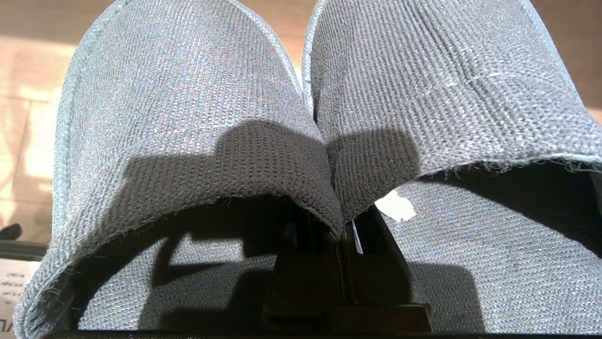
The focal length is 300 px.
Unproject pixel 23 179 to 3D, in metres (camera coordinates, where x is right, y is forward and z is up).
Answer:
(-0.531, 0.579, -0.019)

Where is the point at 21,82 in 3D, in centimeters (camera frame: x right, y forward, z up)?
(-54.9, 59.5, 17.1)

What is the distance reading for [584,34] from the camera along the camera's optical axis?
24.35 inches

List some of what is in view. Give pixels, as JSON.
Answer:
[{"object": "slippers", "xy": [301, 141]}]

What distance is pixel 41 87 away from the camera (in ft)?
1.952

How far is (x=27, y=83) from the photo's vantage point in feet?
1.953

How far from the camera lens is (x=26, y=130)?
1.928 ft

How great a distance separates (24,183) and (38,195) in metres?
0.037

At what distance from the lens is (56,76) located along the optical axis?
59.7 centimetres

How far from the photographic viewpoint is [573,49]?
0.615 metres

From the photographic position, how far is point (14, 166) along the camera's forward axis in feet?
1.906

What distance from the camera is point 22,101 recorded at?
0.592 m
